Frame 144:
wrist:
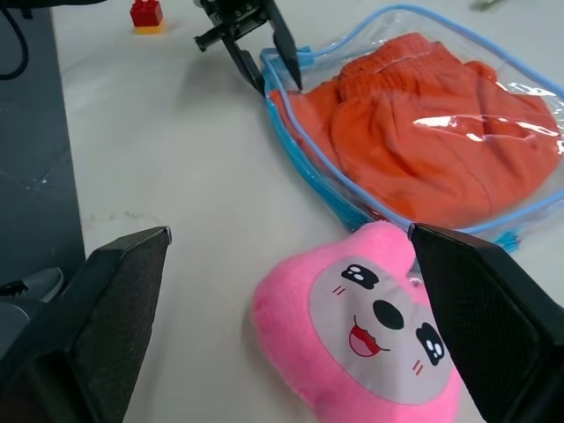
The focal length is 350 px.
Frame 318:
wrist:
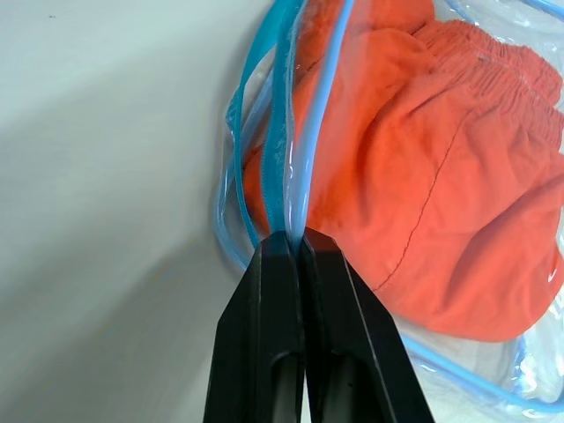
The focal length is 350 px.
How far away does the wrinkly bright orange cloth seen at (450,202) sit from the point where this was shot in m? Its depth is about 0.150 meters.
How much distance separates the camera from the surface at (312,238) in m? 0.083 meters from the camera.
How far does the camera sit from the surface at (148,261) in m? It's about 0.129 meters away.
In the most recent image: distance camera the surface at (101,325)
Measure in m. About 0.115 meters.
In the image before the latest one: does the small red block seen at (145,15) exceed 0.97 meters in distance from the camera No
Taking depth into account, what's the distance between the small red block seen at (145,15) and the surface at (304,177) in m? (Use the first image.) Just about 0.301 meters.
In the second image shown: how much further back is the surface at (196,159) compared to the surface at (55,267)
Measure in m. Depth difference is 0.032 meters.
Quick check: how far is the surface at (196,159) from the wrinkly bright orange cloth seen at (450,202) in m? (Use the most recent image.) Estimated: 0.111 meters.
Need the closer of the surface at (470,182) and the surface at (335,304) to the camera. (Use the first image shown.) The surface at (335,304), by the look of it.
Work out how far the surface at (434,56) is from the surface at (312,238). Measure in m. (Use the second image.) Roughly 0.155 meters in a straight line.
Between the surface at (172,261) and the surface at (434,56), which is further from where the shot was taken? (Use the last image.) the surface at (434,56)
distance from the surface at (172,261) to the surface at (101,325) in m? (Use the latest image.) Roughly 0.032 meters.
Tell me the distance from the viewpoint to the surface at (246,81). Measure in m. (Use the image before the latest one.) 0.332 meters from the camera.
